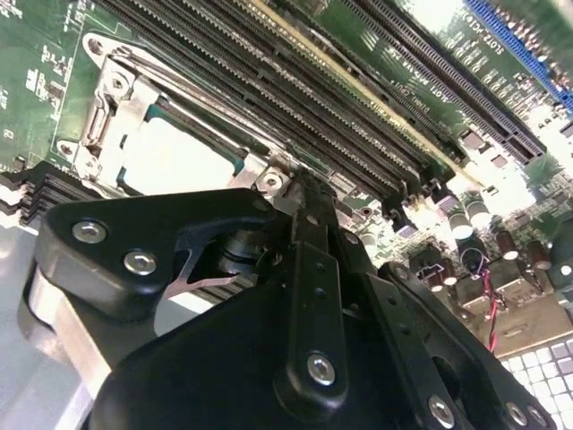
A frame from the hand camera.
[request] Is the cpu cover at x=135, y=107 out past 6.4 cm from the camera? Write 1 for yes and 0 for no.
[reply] 1
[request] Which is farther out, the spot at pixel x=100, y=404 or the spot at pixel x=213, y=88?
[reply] spot at pixel x=213, y=88
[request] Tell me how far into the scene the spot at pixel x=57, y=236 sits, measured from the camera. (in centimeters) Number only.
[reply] 6.6
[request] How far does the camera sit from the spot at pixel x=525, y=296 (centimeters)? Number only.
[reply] 16.1
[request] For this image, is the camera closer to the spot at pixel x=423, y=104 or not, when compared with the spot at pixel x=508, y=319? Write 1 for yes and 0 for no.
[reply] 1
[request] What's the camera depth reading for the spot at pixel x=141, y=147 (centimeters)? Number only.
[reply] 14.6
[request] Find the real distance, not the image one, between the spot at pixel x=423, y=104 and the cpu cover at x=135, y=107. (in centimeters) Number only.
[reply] 10.6
